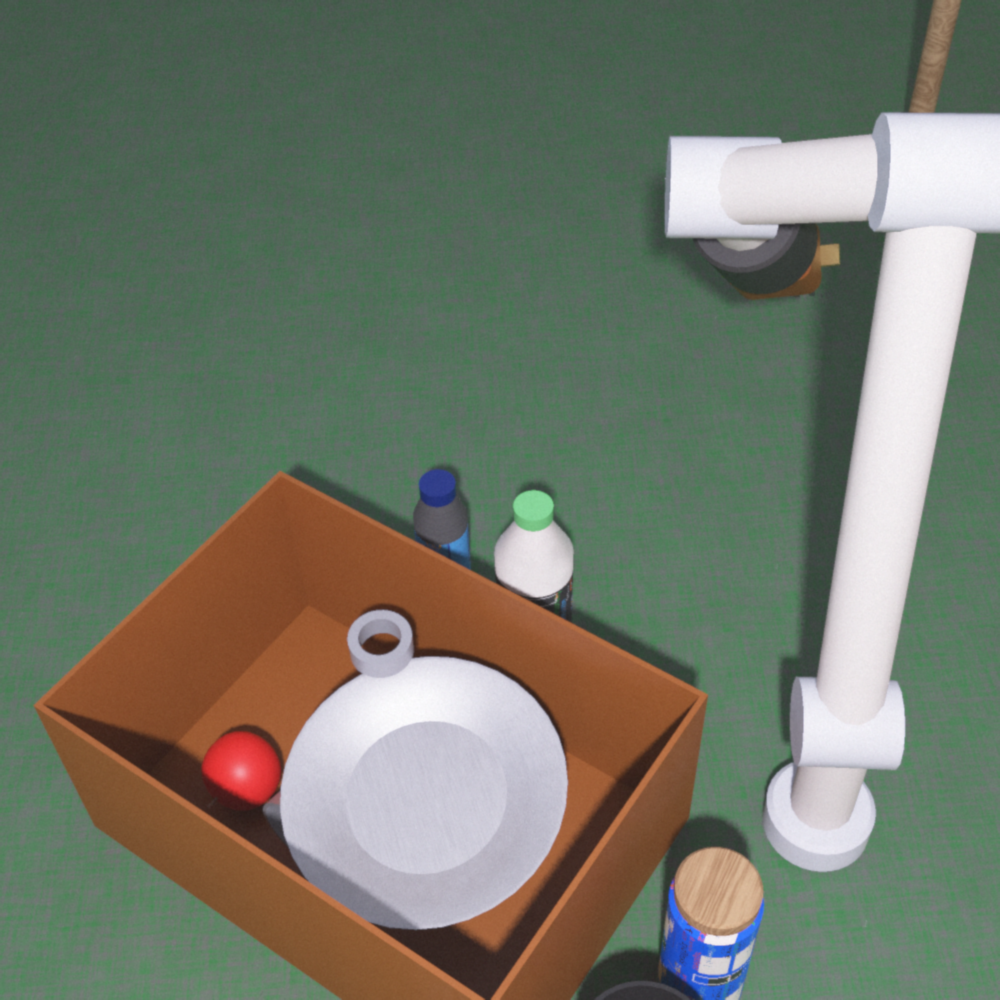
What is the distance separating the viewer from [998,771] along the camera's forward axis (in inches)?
42.65

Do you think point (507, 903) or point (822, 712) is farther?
point (507, 903)

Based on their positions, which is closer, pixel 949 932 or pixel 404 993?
pixel 404 993

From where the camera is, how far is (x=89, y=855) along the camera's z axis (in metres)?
1.056

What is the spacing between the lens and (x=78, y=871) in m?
1.048

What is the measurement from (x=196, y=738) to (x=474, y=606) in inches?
10.50

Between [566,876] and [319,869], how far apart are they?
0.195 meters

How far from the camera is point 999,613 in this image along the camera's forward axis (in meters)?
1.184

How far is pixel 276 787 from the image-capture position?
1060 mm

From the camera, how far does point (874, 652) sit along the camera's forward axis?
34.76 inches

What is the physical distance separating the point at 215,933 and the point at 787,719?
0.475 metres

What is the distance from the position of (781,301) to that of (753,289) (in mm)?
505

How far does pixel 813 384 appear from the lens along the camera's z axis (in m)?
1.376

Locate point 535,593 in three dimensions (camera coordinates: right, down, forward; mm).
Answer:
(27, 72, 1071)

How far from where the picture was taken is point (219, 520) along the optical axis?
1278 mm

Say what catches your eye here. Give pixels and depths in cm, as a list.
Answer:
- plate (424,793): 98.6 cm
- bottle (442,518): 113.5 cm

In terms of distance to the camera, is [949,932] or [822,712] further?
[949,932]

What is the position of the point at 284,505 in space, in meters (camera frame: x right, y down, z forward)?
(-0.172, 0.004, 1.104)
